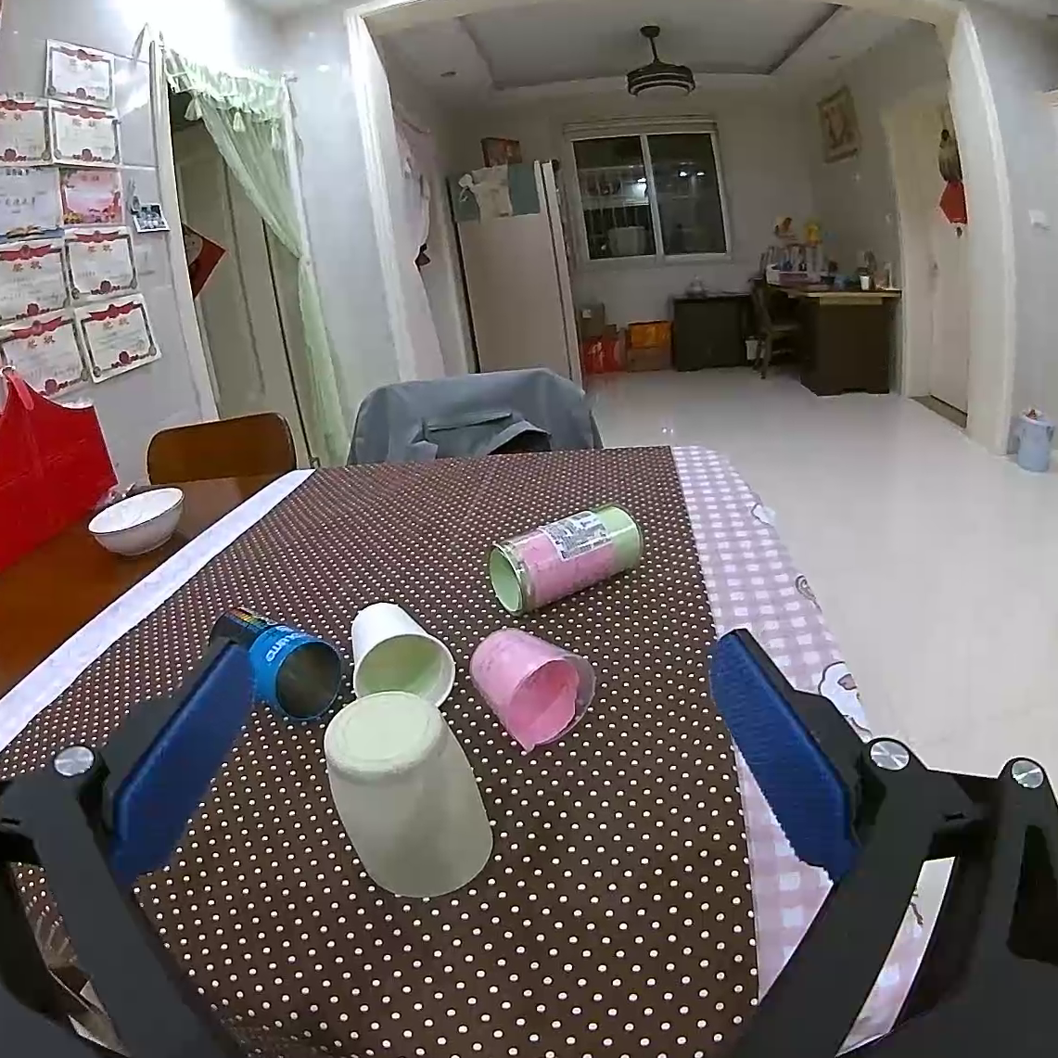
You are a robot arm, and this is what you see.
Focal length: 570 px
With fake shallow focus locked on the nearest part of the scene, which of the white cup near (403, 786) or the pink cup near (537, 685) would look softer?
the pink cup
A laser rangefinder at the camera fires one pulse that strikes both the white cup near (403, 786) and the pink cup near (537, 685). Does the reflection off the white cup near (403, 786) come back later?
no
